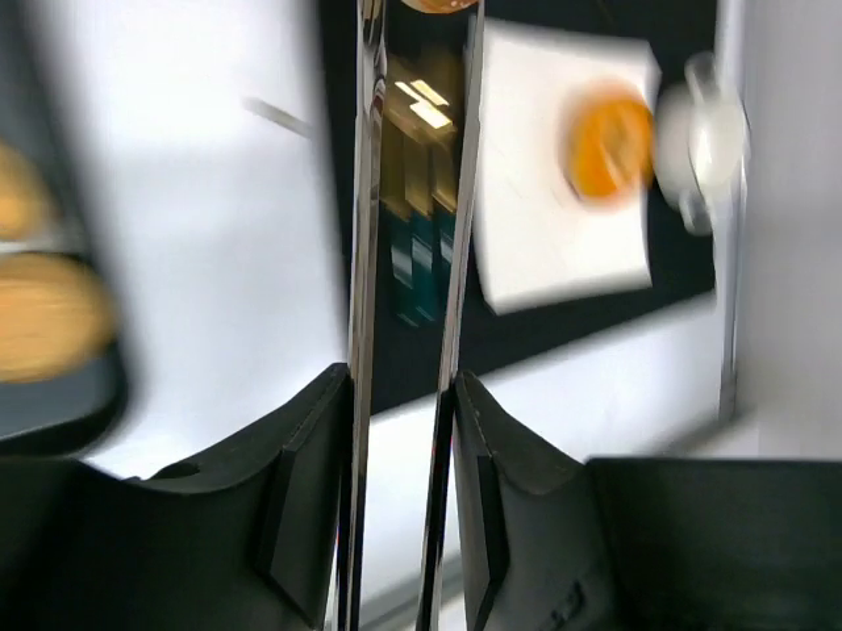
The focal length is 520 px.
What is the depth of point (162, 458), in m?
0.325
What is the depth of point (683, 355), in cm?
63.3
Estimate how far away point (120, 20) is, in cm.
27.6
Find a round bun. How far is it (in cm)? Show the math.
Position in the image: (57, 316)
Edges: (57, 255), (57, 375)
Span in the image = 375 - 255 = 120 px
Actual span ≈ 6.0 cm
Depth = focal length × actual span / span in the image = 520 × 6.0 / 120 = 26.0 cm
